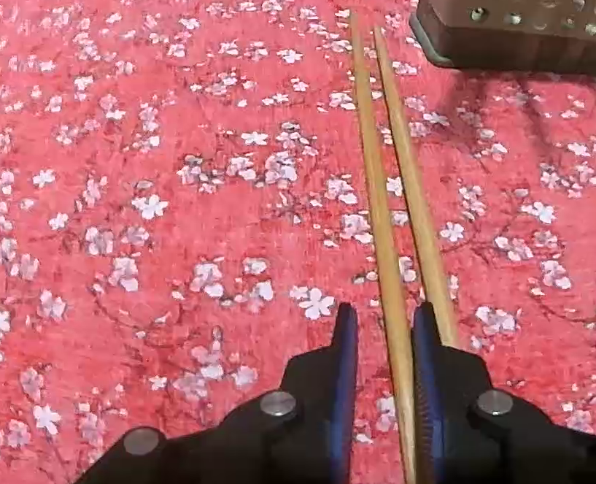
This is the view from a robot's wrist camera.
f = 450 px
> Estimate the distance from the camera to the surface at <84, 349>. No need to be exact. Write numbers in words.
thirteen centimetres
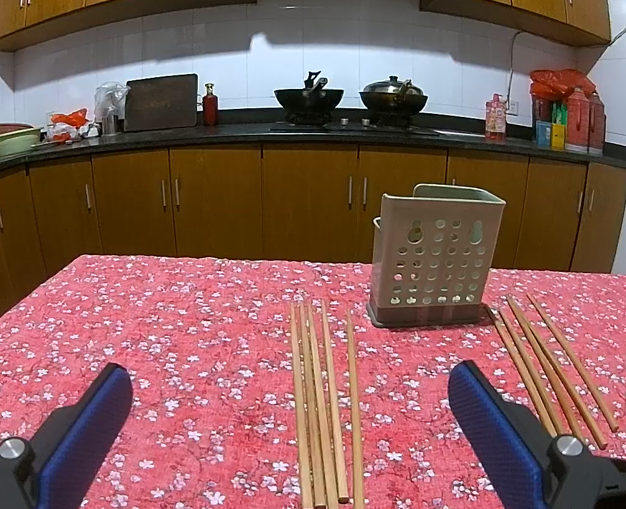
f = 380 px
> Estimate the distance from the camera to the surface at <257, 16>. No need to be exact. Write numbers in words.
one hundred seventy-eight centimetres
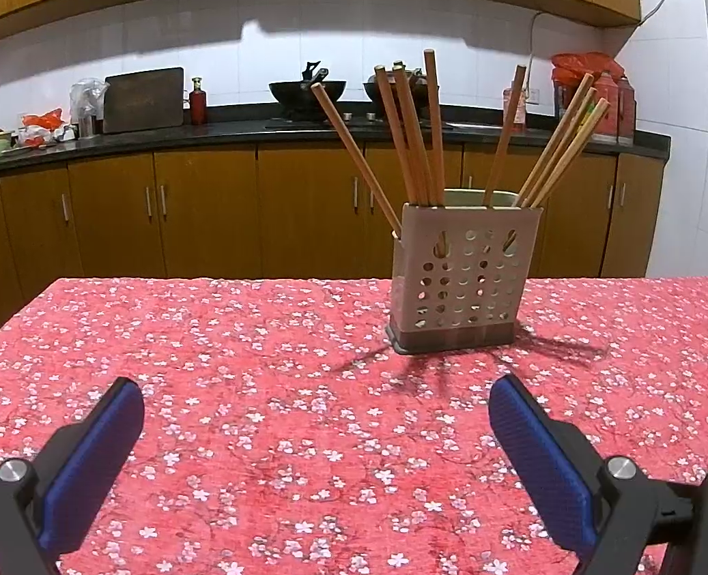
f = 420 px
> Estimate the distance from the camera to the surface at <458, 89>. No need to be exact. Write numbers in words.
one hundred ninety-four centimetres
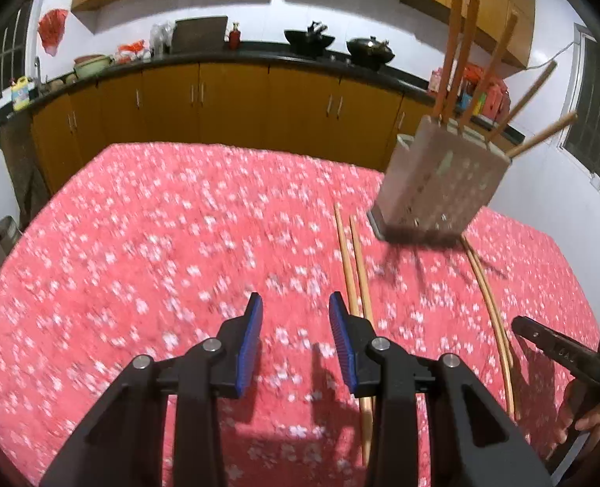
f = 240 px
> Estimate the distance from the camera to the surface at <156, 138>. No need to be exact. Write numbers in words.
one hundred twenty-two centimetres
